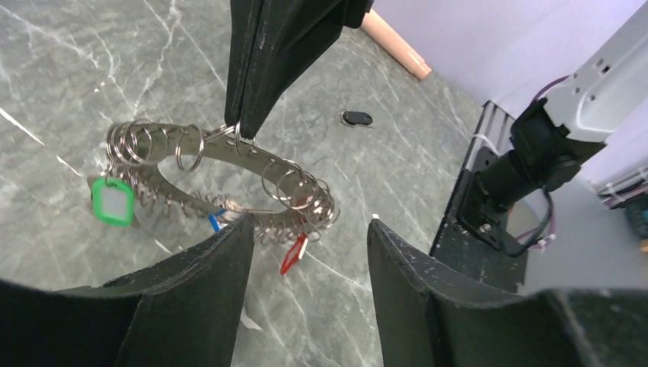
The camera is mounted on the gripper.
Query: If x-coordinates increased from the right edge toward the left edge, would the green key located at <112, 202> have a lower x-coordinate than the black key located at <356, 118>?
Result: No.
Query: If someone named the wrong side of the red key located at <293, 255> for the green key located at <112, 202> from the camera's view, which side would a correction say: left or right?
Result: Left.
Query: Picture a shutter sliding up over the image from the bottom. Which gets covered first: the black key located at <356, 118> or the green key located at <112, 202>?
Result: The green key.
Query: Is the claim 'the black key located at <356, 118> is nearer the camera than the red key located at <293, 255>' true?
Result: No.
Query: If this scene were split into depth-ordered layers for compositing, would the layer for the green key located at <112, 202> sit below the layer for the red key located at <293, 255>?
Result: No.
